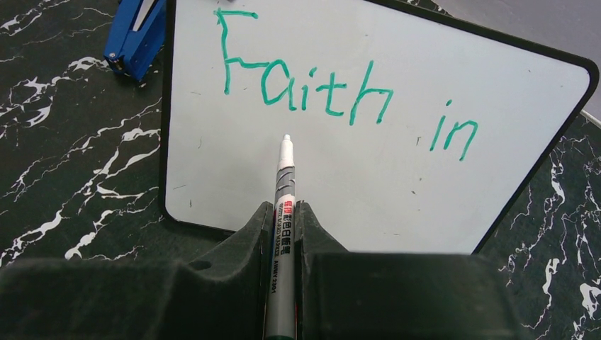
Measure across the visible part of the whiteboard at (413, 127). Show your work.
Physical size ≈ 30.0 cm
Edges: (163, 115), (560, 135)
Size in the image = √((560 − 163)² + (135 − 115)²) = 398 px
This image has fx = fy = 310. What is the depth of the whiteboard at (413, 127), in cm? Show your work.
Depth = focal length × physical size ÷ size in the image = 310 × 30.0 ÷ 398 = 23.4 cm
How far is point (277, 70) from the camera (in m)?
0.21
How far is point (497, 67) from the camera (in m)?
0.21
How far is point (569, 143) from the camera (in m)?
0.46
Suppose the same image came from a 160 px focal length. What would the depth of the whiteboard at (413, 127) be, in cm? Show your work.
Depth = focal length × physical size ÷ size in the image = 160 × 30.0 ÷ 398 = 12.1 cm
